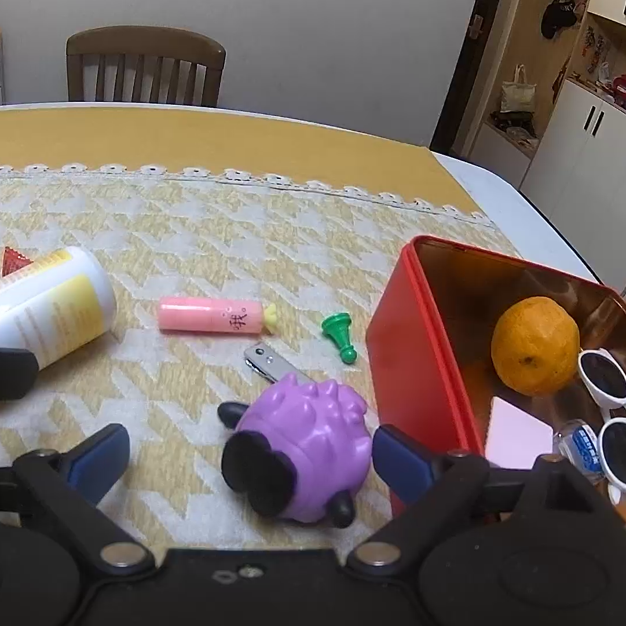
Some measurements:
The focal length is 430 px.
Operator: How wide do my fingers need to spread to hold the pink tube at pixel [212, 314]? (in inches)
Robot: approx. 0.7 in
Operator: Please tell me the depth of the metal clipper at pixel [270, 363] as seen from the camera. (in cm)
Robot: approx. 20.9 cm
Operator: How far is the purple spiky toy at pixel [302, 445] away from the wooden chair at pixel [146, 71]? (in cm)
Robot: approx. 111.6 cm
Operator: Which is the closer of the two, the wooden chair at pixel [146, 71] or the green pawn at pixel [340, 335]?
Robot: the green pawn
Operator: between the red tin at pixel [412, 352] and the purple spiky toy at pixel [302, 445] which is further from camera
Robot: the red tin
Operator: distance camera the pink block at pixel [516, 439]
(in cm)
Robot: approx. 17.5 cm
